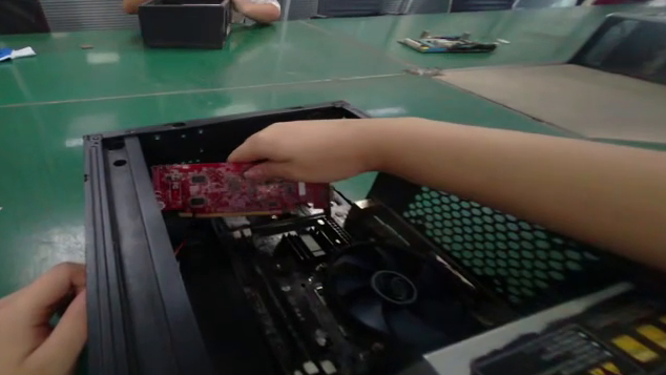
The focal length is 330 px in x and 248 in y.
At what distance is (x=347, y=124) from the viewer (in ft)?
0.859

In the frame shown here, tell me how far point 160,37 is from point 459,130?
1.012 metres

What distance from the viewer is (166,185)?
28.1cm

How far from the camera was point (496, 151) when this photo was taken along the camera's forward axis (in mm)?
234

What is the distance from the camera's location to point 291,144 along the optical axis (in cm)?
25.8

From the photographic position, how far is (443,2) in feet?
11.741

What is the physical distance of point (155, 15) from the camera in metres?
0.794

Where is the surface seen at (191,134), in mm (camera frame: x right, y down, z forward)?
(-134, -67, 302)

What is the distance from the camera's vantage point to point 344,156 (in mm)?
255

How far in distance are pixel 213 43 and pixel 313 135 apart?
3.101 feet

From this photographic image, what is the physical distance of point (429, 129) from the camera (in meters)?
0.250

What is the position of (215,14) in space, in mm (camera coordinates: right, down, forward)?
(-331, -708, 878)

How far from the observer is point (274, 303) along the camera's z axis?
0.313 metres

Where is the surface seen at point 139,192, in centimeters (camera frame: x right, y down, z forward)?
(-12.8, 0.8, 20.3)
